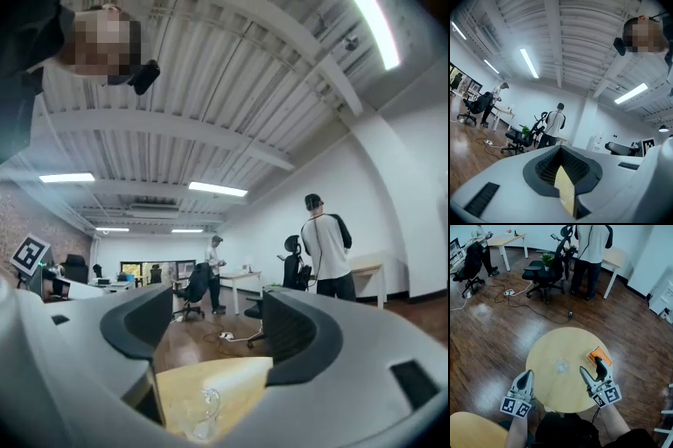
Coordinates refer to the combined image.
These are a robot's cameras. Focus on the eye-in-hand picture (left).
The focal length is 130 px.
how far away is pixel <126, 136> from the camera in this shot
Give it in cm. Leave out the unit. 151.0
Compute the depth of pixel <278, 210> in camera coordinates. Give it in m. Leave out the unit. 2.927
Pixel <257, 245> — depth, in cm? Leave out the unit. 354.9
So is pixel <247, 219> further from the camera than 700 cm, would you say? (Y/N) N.
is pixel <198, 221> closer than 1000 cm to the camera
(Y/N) Y.
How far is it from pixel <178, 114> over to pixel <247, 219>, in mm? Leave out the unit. 3196
